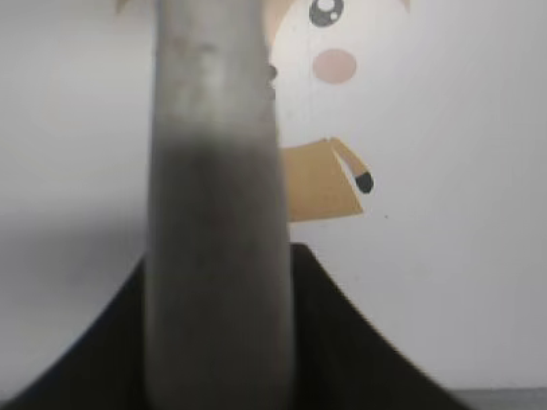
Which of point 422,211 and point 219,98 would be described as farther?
point 422,211

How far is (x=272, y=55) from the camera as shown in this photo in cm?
20.0

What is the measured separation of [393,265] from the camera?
0.21m

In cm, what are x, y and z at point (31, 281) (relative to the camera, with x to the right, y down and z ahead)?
(-7.5, 2.4, 20.4)

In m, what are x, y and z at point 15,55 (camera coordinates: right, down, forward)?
(-0.078, -0.045, 0.195)

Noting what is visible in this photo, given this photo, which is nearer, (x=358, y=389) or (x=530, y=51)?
(x=358, y=389)

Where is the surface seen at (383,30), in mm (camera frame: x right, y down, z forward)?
(34, -54, 202)

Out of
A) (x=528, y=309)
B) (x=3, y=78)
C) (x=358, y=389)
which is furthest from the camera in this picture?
(x=528, y=309)

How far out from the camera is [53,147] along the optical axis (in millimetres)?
199

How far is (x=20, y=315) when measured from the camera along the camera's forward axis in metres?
0.20

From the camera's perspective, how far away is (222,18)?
8.0 cm

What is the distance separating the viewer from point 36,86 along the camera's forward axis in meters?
0.20

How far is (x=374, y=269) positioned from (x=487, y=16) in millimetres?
85

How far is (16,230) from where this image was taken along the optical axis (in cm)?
20.2

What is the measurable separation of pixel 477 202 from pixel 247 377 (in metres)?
0.15

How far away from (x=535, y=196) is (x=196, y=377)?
16.2cm

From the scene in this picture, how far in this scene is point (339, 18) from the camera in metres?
0.20

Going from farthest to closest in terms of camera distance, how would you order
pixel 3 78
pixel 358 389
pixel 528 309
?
pixel 528 309 > pixel 3 78 > pixel 358 389

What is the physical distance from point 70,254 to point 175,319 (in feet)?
0.44

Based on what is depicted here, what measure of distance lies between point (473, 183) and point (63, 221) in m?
0.13

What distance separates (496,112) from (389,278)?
6.2cm

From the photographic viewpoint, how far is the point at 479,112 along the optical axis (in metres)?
0.21

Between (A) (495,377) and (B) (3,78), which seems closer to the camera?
(B) (3,78)
